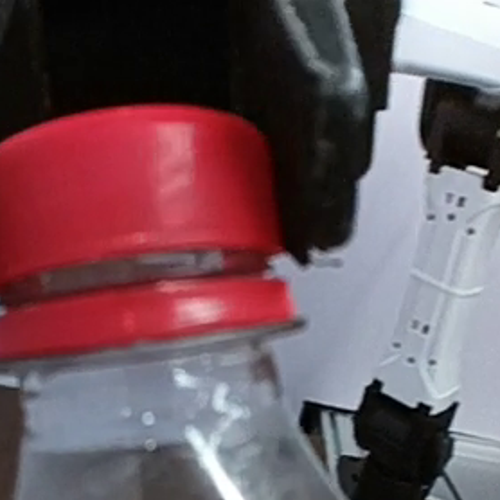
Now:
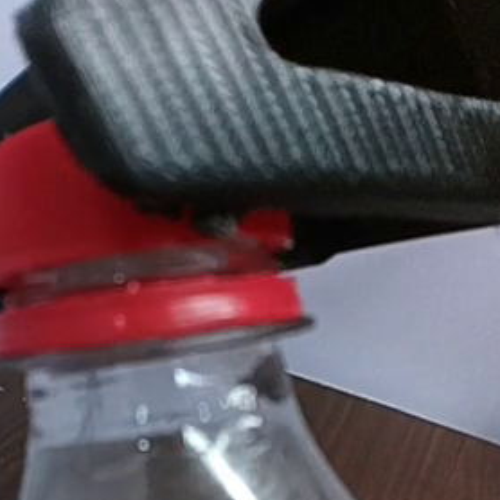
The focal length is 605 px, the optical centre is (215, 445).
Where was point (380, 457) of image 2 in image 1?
hidden
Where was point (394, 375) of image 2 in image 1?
hidden
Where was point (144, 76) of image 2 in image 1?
moved
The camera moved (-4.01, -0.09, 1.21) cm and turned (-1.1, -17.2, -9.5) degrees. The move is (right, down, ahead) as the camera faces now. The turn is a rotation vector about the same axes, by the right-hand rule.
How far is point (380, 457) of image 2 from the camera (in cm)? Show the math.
Same point in image 1: hidden, so can't triangulate
Depth by eye ≈ 60.4 cm
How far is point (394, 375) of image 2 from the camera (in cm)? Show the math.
Same point in image 1: hidden, so can't triangulate
Depth by eye ≈ 71.9 cm
